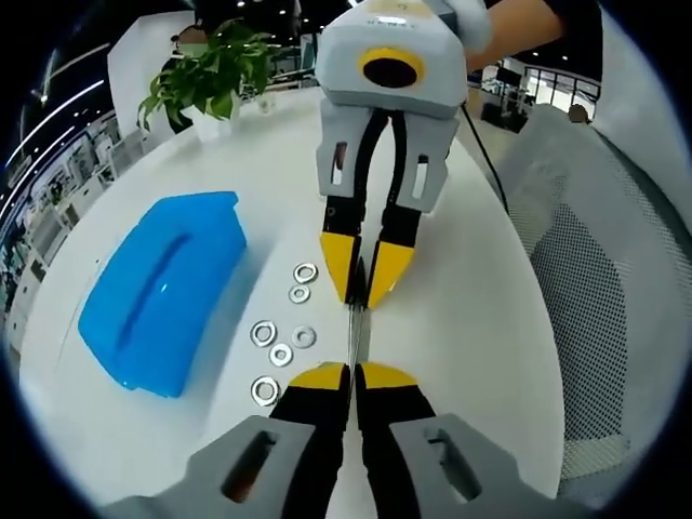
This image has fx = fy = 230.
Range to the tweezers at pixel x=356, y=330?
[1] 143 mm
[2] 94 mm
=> 1
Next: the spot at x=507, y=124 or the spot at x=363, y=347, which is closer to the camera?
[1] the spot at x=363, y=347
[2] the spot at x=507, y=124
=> 1
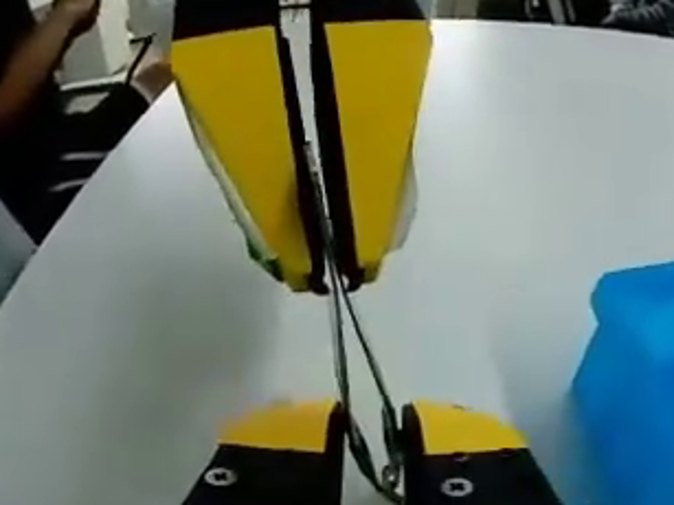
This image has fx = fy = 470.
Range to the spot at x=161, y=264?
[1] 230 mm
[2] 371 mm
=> 1
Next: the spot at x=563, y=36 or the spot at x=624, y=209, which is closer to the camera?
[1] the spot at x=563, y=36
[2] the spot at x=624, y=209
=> 2
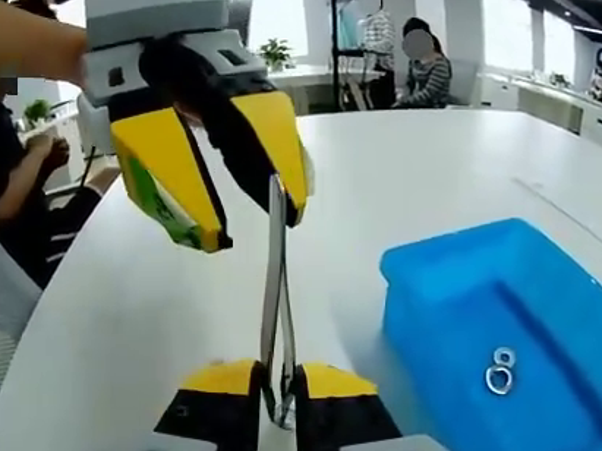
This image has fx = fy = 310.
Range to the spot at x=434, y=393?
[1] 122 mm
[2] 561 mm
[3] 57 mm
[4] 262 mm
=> 1
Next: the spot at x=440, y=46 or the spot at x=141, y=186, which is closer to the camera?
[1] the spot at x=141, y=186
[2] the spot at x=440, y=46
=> 1
